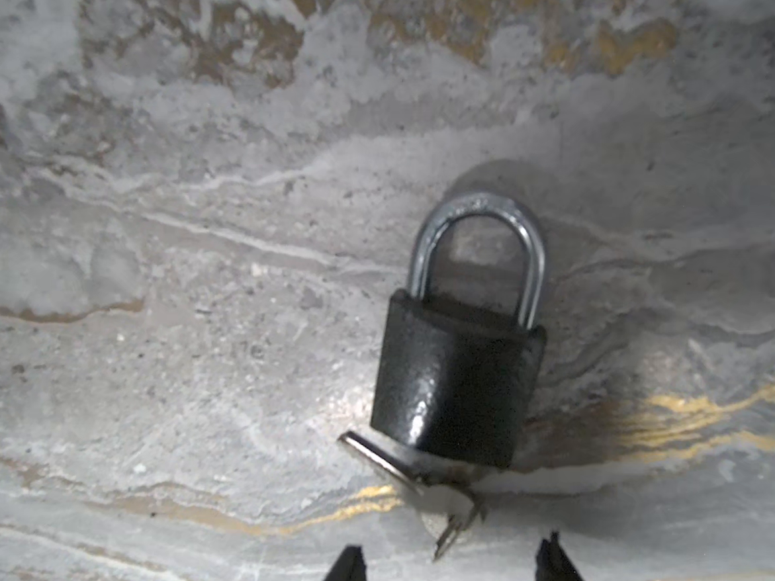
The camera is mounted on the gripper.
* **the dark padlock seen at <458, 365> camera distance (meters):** 0.085
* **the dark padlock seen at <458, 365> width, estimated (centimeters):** 3.1
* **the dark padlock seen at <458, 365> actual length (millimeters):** 49
